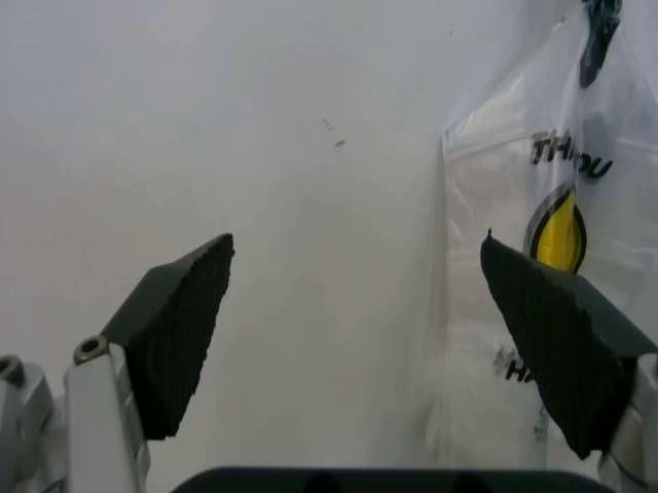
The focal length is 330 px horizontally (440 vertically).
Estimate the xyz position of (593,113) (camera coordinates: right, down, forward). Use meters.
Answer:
(0.301, -0.115, 0.377)

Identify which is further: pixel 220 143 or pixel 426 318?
pixel 426 318

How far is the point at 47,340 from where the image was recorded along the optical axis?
35.1 cm

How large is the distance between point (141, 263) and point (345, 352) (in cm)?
24.3

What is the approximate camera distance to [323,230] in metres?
0.375

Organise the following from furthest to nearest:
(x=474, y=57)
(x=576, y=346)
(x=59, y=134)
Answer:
(x=474, y=57) → (x=59, y=134) → (x=576, y=346)

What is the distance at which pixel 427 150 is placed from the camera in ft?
1.229

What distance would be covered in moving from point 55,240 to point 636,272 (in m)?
0.688

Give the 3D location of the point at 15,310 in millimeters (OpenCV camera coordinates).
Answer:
(-326, 48, 340)

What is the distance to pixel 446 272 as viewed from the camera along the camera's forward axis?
37.7 cm

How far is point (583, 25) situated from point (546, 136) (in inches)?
3.71

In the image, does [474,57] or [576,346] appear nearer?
[576,346]

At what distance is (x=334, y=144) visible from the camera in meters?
0.357

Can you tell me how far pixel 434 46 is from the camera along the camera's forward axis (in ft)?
1.156

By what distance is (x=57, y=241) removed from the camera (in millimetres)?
332

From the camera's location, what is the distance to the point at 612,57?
1.220 ft

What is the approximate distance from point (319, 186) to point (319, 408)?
21.0 centimetres

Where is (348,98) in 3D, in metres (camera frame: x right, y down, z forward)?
(0.020, -0.119, 0.349)

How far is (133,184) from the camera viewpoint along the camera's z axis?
33.3 centimetres

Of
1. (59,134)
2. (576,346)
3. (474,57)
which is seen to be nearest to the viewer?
(576,346)

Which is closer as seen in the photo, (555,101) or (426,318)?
(555,101)

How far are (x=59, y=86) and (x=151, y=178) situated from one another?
0.319ft

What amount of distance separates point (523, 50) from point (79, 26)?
446 mm
